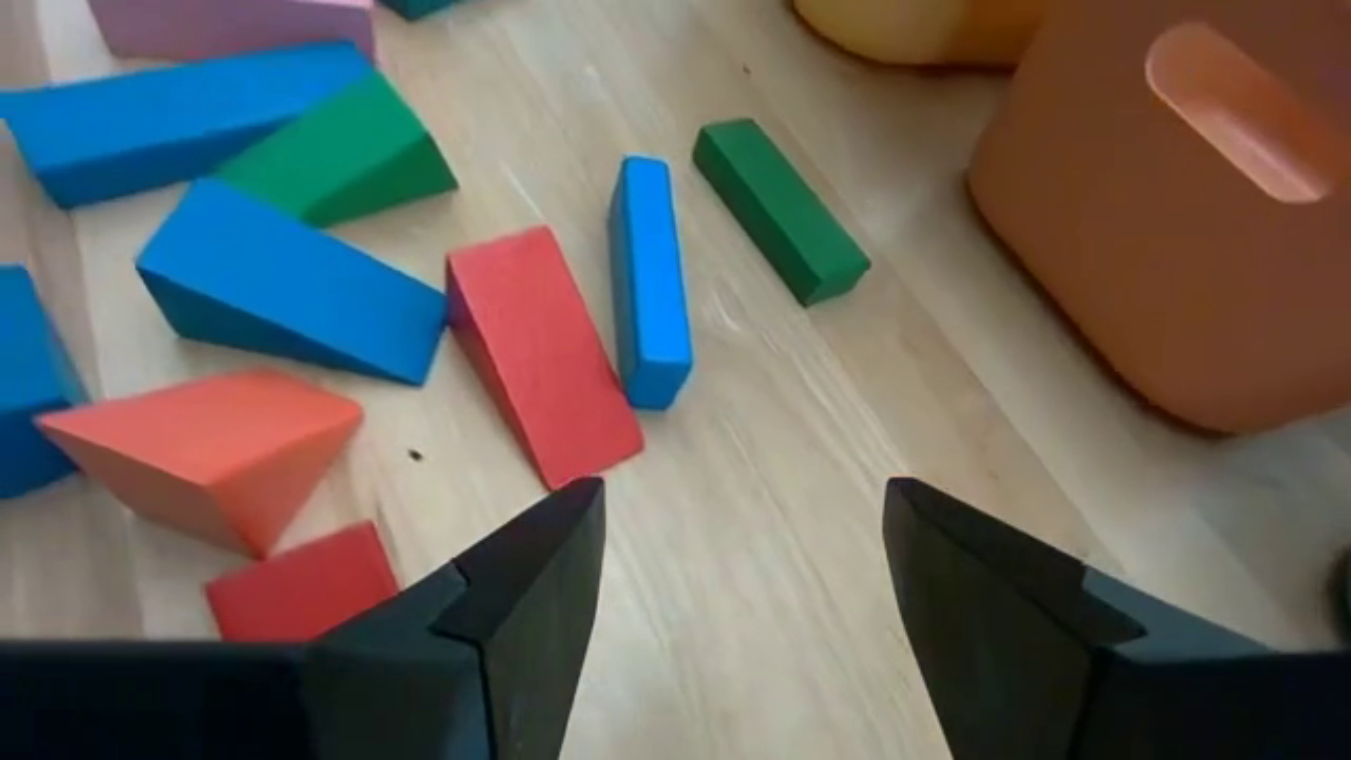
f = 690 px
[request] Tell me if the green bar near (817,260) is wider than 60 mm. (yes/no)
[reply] No
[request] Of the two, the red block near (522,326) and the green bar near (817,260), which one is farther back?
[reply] green bar
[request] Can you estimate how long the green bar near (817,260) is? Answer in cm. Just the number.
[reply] 7.6
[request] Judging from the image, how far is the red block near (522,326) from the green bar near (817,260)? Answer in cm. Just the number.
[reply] 10.1
